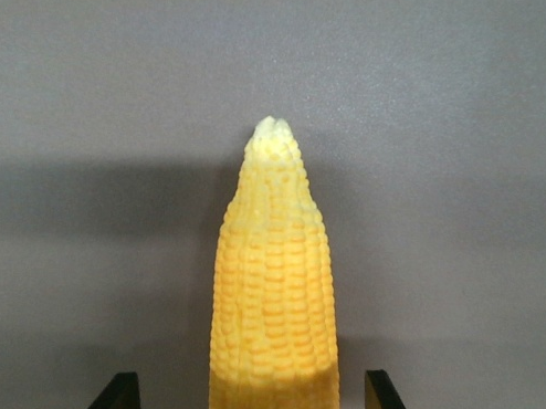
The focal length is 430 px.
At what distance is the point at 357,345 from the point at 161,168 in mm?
102

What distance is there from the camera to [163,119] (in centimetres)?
15.5

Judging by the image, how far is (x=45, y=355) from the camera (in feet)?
0.546

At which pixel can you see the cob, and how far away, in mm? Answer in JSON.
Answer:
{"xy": [272, 314], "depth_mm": 128}

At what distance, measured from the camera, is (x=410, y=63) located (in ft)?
0.501

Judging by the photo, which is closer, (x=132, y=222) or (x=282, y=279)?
(x=282, y=279)

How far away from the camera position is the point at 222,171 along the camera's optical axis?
157mm

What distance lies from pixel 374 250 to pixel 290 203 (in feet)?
0.148

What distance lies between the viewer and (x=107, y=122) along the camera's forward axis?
15.5cm

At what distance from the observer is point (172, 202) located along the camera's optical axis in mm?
159

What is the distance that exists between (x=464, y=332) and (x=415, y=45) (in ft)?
0.365

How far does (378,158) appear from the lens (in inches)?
6.19

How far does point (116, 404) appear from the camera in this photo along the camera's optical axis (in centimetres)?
12.8

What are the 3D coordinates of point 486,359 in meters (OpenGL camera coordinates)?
(0.087, -0.063, -0.168)

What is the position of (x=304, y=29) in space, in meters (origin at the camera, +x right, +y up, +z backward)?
(0.011, 0.061, -0.151)
